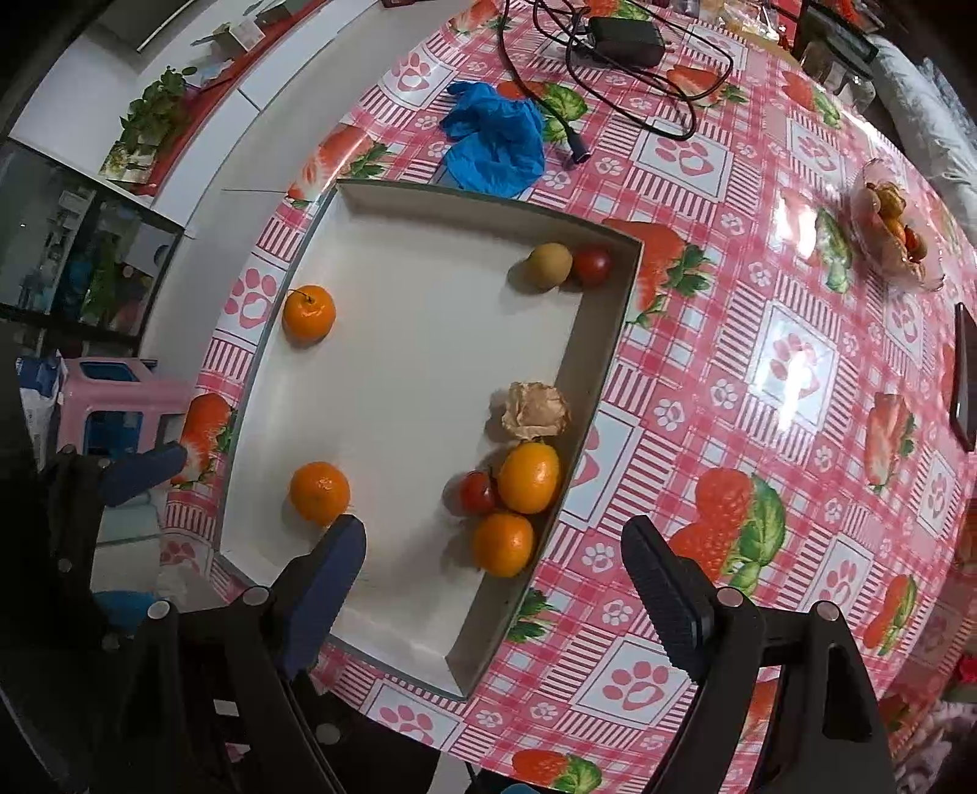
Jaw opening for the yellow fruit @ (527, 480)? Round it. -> 3cm
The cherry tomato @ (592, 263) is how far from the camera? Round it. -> 20cm
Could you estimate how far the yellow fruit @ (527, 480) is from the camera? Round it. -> 18cm
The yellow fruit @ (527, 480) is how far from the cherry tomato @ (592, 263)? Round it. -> 13cm
